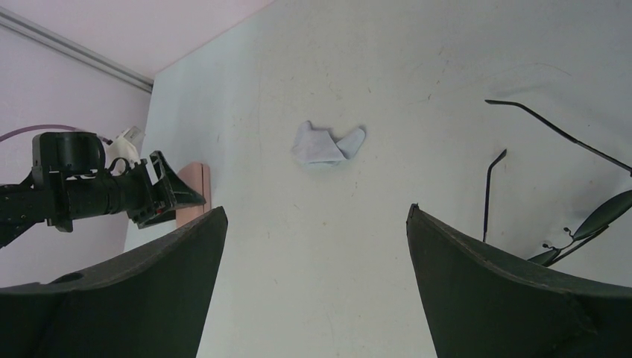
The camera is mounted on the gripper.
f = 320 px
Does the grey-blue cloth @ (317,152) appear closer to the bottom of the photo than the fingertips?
no

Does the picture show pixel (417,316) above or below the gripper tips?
below

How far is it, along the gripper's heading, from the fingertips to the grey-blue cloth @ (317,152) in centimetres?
23.6 cm

